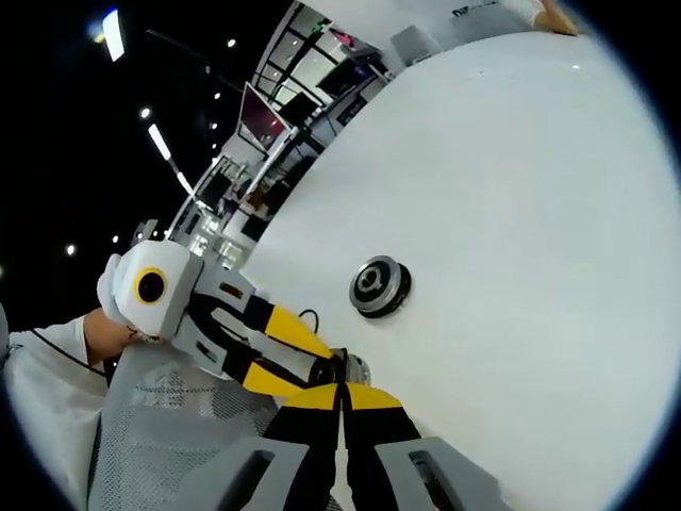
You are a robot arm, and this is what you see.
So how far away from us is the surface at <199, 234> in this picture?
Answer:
14.6 ft.
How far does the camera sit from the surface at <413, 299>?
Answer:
Its depth is about 0.5 ft.
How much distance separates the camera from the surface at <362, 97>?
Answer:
About 5.5 ft from the camera.
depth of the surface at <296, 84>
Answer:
The camera is 9.4 ft from the surface at <296, 84>.
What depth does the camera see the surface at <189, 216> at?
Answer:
The camera is 14.5 ft from the surface at <189, 216>.
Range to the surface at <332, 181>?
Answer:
About 1.3 ft from the camera.
